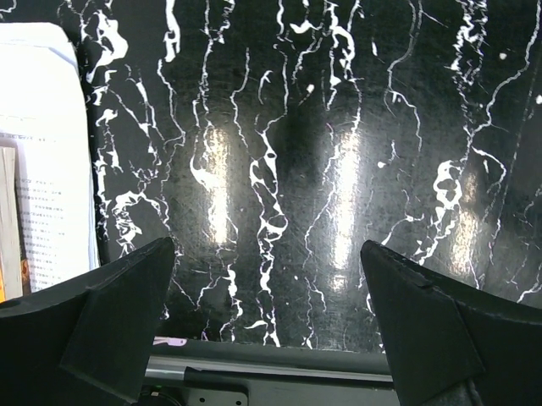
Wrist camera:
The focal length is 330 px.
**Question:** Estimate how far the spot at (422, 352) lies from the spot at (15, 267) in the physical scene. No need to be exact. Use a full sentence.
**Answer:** As the crow flies, the spot at (15, 267) to the spot at (422, 352) is 37cm.

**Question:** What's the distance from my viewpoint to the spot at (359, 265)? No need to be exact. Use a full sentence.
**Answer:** Judging by eye, the spot at (359, 265) is 32cm from the camera.

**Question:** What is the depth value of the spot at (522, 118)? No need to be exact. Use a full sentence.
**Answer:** The distance from the camera to the spot at (522, 118) comes out to 27cm.

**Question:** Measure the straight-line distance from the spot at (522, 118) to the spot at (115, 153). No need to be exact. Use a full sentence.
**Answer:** The estimated distance from the spot at (115, 153) to the spot at (522, 118) is 36cm.

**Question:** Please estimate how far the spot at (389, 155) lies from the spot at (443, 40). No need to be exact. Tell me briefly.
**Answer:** Straight-line distance, the spot at (389, 155) to the spot at (443, 40): 10cm.

